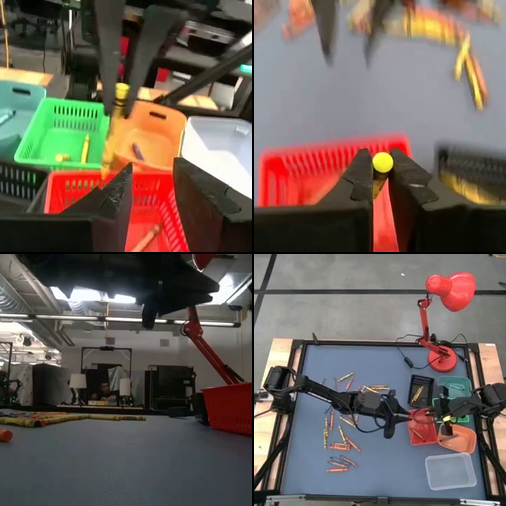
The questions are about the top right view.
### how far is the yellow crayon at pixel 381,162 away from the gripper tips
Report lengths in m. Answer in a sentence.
The yellow crayon at pixel 381,162 sits 0.020 m from the gripper's fingertips.

